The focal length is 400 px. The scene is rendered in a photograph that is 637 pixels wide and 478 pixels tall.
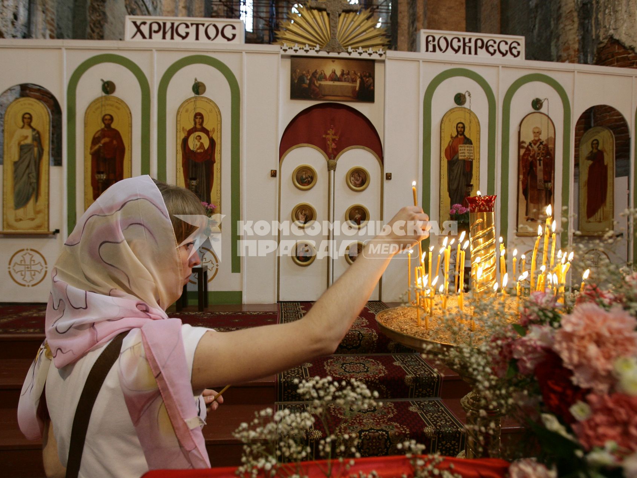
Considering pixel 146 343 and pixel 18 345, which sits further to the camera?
pixel 18 345

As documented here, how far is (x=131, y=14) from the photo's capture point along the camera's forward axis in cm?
951

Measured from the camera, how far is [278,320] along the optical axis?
5.39m

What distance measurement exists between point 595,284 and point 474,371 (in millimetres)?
378

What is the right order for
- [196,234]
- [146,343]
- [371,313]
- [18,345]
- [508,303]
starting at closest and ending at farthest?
[146,343], [196,234], [508,303], [18,345], [371,313]

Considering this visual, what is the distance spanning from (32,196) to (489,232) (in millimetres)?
6749

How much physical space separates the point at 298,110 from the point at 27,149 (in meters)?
4.33

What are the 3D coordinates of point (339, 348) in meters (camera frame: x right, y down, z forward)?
(0.23, 1.23, 4.51)

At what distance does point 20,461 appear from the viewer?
9.77ft

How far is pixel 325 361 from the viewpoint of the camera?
4.30m

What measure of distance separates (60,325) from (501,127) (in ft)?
23.9

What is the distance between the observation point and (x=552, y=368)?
2.49 ft

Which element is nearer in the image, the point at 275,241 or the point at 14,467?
the point at 14,467

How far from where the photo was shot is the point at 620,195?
7.35 m

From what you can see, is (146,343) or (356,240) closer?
(146,343)

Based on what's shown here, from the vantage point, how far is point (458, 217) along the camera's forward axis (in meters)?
6.67

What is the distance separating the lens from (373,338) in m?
4.60

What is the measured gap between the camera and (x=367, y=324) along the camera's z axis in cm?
502

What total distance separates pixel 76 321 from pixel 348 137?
6222mm

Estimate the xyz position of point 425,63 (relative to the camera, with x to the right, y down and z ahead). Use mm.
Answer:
(1799, -2936, 6743)

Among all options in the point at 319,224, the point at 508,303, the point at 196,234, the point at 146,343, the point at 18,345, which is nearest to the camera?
the point at 146,343

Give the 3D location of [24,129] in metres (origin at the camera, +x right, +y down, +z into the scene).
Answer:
(-4.63, -1.72, 6.27)

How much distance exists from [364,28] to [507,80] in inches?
102
